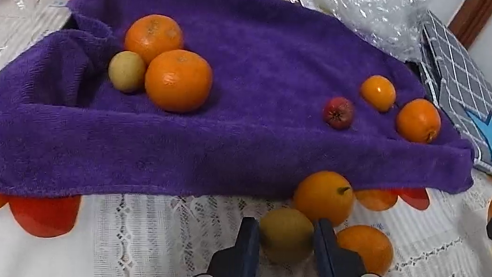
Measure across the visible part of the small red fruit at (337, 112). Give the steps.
Real size ≈ 2.2 cm
Edge pixels: (323, 110), (353, 115)
Size in pixels = √((353 - 323)² + (115 - 110)²) = 30 px
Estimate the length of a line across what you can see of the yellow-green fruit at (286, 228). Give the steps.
Real size ≈ 2.5 cm
Edge pixels: (286, 207), (286, 263)
Size in pixels = 263 - 207 = 56 px
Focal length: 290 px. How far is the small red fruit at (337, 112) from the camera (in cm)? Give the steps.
Distance from the camera = focal length · real size / size in pixels = 290 · 2.2 / 30 = 21.3 cm
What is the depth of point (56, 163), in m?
0.10
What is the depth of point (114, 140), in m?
0.11
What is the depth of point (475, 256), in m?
0.20
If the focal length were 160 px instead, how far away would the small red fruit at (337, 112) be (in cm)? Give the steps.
Distance from the camera = focal length · real size / size in pixels = 160 · 2.2 / 30 = 11.7 cm
